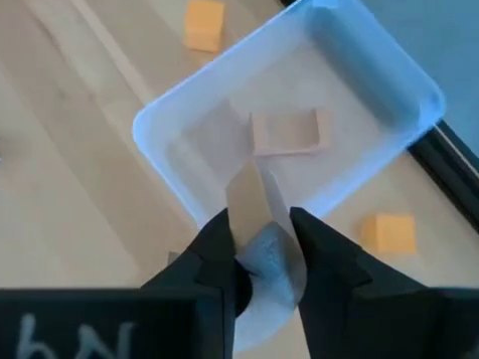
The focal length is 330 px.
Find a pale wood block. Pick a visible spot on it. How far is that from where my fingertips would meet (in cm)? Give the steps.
Where the fingertips would meet: pixel (257, 234), depth ≈ 10.9 cm
Pale wood block: pixel (284, 134), depth ≈ 26.4 cm
Forward = object depth - fingertip depth = 26.4 - 10.9 = 15.5 cm
Right of the fingertips ≈ 3.7 cm
Down from the fingertips ≈ -5.4 cm
Total distance = √(forward² + right² + down²) = √(15.5² + 3.7² + (-5.4)²) = 16.8 cm
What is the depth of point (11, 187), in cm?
26.2
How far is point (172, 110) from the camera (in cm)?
22.9
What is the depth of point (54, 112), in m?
0.275
